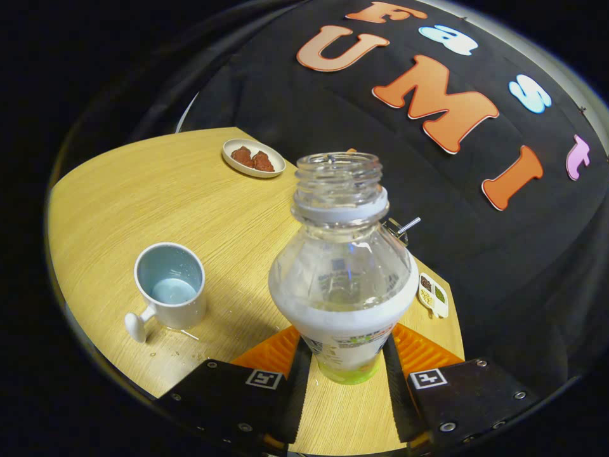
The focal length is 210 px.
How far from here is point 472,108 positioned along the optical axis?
364 mm

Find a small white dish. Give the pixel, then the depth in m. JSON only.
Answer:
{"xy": [253, 157], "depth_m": 0.600}

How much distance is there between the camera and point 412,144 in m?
0.52

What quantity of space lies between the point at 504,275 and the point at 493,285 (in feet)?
0.23

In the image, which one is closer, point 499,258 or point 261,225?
point 261,225

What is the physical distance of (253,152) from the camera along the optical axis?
0.63 m

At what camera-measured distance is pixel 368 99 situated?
51.2 centimetres

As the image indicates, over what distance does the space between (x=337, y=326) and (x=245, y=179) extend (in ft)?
1.74

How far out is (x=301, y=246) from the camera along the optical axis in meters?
0.08

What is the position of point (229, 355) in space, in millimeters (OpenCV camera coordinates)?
(-108, 180, 208)

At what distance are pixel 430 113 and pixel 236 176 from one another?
593mm

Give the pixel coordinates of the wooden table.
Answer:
(146, 190)

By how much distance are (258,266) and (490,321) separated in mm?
1020

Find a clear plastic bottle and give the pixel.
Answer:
(343, 266)

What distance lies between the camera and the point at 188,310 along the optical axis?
189 millimetres

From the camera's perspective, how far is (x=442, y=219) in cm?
57.3

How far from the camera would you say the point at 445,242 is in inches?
23.55

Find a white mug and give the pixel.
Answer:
[170, 285]

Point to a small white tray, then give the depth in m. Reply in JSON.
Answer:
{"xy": [433, 295], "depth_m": 0.481}

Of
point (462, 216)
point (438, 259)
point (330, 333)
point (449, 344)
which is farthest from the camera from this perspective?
point (438, 259)

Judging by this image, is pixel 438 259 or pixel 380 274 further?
pixel 438 259

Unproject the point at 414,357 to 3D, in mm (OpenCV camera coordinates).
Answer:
(54, 79, 78)
